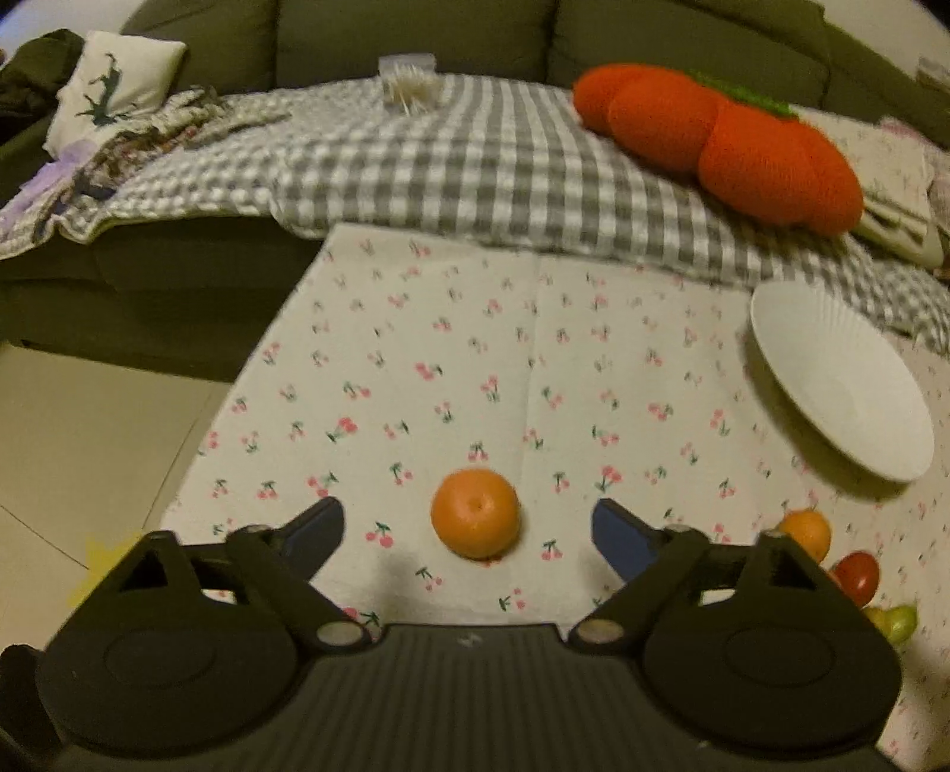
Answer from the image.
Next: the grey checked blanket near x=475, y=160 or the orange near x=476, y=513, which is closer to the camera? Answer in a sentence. Checking the grey checked blanket near x=475, y=160 against the orange near x=476, y=513, the one with less depth is the orange.
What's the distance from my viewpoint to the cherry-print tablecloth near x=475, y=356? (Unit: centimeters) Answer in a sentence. Measured from the camera, the cherry-print tablecloth near x=475, y=356 is 29 cm away.
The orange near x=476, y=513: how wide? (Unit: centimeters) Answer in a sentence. The orange near x=476, y=513 has a width of 4 cm.
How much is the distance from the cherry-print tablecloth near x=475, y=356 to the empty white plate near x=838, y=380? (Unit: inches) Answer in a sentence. The direct distance between the cherry-print tablecloth near x=475, y=356 and the empty white plate near x=838, y=380 works out to 13 in.
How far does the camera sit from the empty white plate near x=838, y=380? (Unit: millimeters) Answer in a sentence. The estimated depth of the empty white plate near x=838, y=380 from the camera is 287 mm.
